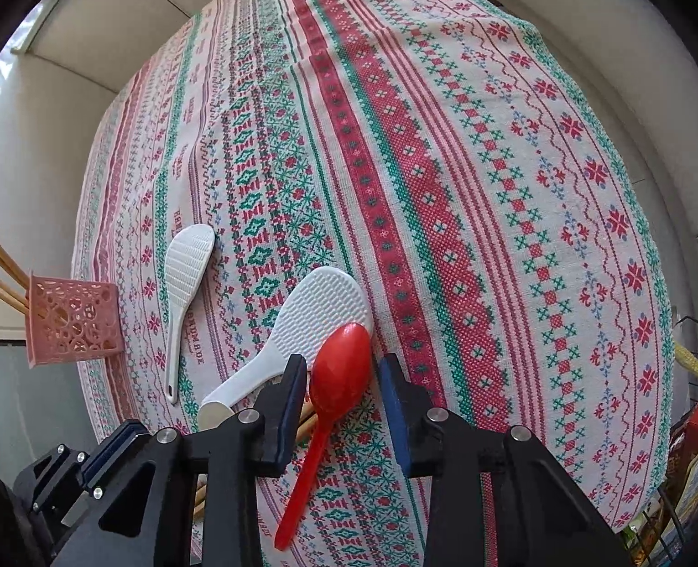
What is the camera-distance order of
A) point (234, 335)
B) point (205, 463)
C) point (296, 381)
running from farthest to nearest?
point (234, 335), point (296, 381), point (205, 463)

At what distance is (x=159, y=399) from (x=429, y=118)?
0.277 m

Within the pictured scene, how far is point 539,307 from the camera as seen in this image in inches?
4.17

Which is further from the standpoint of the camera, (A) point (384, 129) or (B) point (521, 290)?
(A) point (384, 129)

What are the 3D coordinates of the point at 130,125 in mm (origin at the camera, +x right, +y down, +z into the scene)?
(-306, -226, 255)

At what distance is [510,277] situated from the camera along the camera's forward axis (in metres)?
0.112

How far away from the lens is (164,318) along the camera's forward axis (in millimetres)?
178

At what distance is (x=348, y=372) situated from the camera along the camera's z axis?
115 mm

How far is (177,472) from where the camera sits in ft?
0.172

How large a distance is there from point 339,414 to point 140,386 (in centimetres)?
19.7

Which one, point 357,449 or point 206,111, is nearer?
point 357,449

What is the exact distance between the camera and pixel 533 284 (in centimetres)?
10.7

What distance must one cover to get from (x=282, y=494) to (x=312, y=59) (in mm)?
293

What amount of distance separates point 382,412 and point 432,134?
142 millimetres

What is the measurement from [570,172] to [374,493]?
200 millimetres

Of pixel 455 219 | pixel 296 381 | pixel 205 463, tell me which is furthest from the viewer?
pixel 455 219

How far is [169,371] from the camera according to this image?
0.560ft

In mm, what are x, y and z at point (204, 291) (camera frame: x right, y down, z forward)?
(-94, 5, 165)

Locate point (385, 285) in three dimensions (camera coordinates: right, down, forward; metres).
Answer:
(0.017, 0.001, 0.129)

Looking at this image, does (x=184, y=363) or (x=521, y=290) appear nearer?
(x=521, y=290)

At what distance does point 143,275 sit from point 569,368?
297 mm

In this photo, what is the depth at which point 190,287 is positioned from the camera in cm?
15.6

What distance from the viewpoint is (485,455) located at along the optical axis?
62 mm
